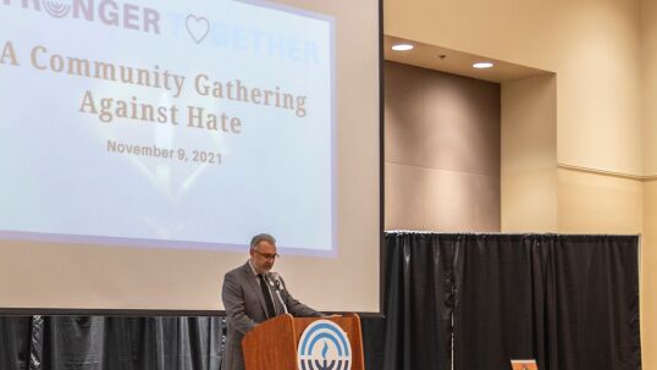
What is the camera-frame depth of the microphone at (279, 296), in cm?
582.8
